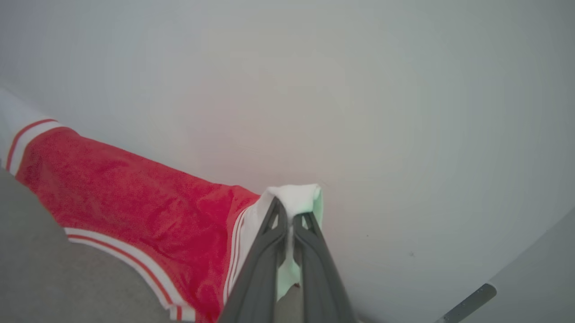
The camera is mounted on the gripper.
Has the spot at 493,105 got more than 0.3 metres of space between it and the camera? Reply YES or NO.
NO.
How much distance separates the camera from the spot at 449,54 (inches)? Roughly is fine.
8 inches, roughly.
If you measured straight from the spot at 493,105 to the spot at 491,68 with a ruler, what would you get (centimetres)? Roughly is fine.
Estimated: 3 centimetres.
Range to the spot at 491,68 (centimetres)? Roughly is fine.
I'd say 19 centimetres.
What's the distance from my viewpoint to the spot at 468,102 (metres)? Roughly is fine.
I'd say 0.21 metres.
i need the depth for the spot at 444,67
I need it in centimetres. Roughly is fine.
Approximately 20 centimetres.
